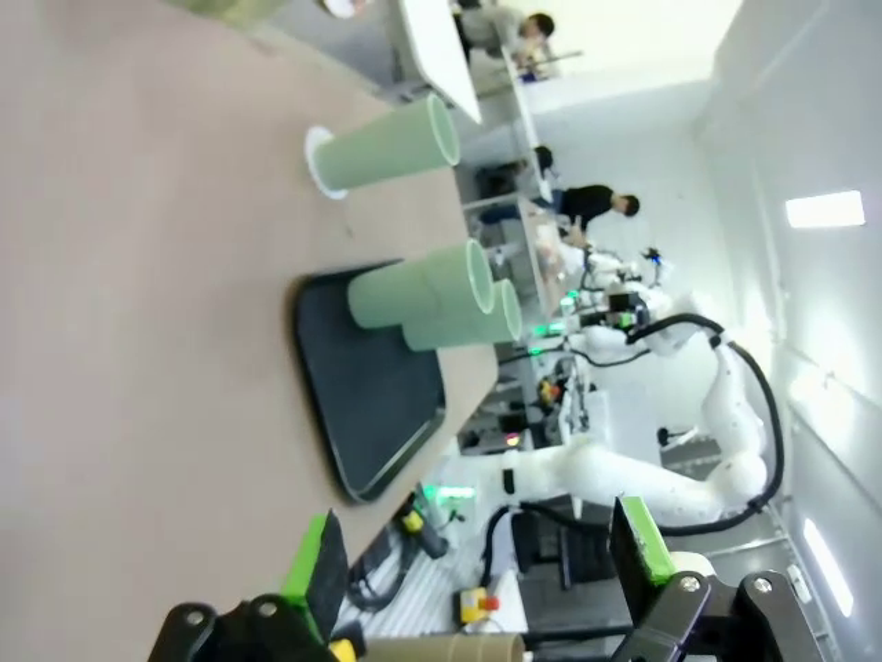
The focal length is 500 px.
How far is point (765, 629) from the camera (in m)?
0.075
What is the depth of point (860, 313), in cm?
240.6
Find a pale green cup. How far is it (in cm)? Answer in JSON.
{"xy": [451, 282], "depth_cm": 54.1}
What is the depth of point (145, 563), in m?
0.276
